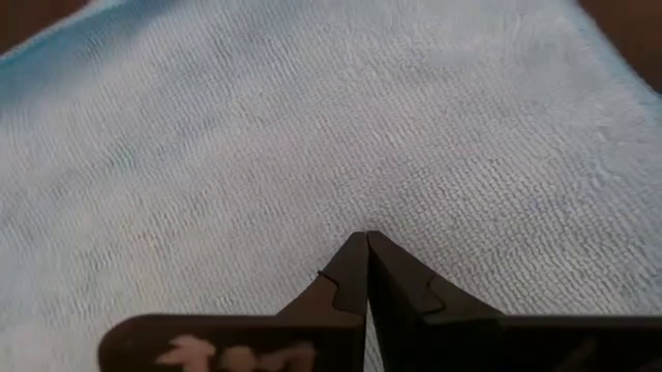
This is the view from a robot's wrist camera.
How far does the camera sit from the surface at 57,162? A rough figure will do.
Estimated at 0.13 m.
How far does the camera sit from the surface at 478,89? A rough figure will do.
Estimated at 0.12 m.
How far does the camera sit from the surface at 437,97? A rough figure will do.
Estimated at 0.12 m.
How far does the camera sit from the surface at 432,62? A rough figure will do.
Estimated at 0.12 m.
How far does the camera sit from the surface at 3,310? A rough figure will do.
Estimated at 0.13 m.
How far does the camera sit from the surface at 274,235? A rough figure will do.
Estimated at 0.11 m.
